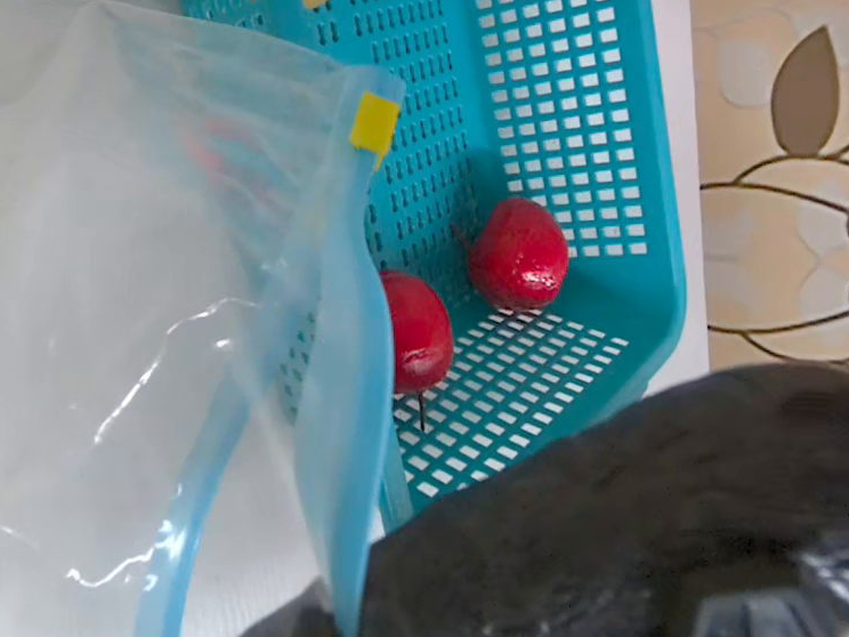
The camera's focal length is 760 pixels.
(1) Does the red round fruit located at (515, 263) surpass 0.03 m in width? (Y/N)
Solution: Y.
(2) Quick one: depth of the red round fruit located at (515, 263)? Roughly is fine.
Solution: About 17 in.
